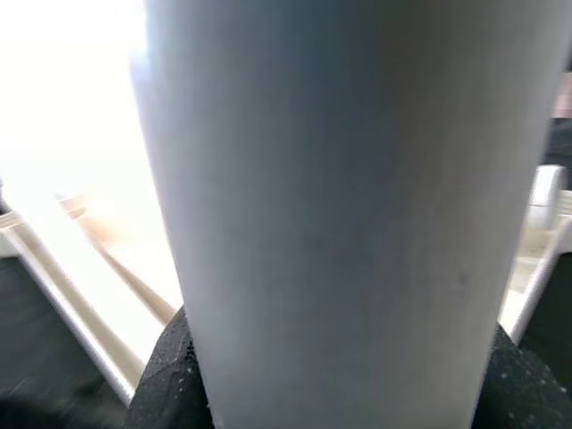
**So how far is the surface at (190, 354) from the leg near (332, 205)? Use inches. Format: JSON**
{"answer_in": 1.5}

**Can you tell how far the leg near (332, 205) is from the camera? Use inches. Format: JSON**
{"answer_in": 2.0}

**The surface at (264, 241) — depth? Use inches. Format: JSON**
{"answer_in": 2.2}

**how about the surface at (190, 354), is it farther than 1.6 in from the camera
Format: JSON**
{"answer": true}

